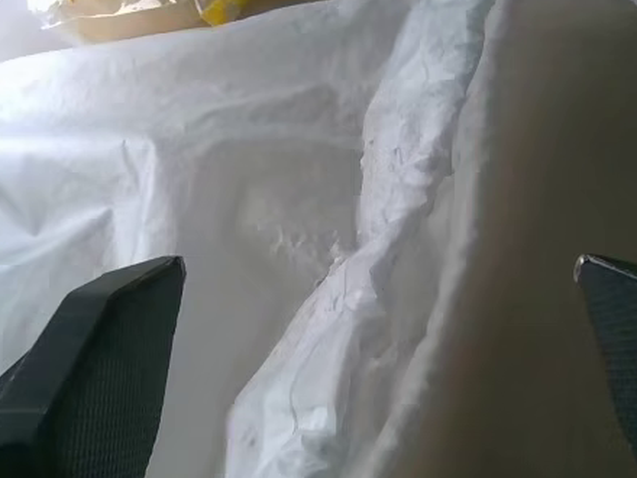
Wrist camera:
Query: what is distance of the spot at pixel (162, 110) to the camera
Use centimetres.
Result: I'd estimate 21.5 cm.
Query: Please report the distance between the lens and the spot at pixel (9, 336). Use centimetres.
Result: Approximately 18.5 cm.
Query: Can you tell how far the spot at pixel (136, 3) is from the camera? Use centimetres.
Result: It's about 30.0 cm away.
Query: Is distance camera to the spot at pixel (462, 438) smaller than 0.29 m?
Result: yes
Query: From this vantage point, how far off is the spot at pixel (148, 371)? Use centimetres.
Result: 8.1 cm or so.
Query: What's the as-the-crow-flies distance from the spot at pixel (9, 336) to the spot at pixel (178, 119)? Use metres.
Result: Best guess: 0.093 m.
